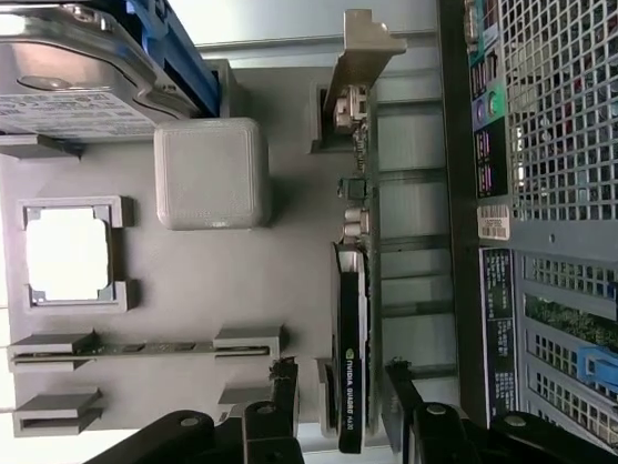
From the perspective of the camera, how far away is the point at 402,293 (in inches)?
10.30

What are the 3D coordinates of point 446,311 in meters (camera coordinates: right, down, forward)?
(0.083, 0.048, 0.261)

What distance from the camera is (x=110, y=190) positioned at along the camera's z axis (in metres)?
0.254

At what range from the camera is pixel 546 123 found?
0.170m

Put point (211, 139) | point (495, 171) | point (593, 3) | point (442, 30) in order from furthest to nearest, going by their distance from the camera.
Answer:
1. point (442, 30)
2. point (495, 171)
3. point (593, 3)
4. point (211, 139)

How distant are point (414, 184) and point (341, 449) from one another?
151 millimetres

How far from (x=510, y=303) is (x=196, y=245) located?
18.3cm

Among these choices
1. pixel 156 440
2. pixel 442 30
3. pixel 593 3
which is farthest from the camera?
pixel 442 30

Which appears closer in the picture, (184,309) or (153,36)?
(153,36)

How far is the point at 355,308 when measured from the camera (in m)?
0.180

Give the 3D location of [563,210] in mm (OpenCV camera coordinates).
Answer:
(98, -8, 165)

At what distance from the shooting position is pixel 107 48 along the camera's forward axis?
0.121m

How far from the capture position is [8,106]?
0.551 ft

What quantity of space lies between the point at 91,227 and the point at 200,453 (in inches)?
7.10

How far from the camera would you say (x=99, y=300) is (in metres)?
0.243

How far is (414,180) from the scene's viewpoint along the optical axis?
0.850 feet

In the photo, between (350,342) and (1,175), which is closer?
(350,342)

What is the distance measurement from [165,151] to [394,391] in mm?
91

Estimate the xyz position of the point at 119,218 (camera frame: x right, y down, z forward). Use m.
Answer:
(-0.105, -0.007, 0.242)

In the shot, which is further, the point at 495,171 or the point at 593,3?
the point at 495,171

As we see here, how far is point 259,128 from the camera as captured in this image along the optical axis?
116mm

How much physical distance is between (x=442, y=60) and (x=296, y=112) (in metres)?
0.085

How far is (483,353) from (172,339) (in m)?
0.180
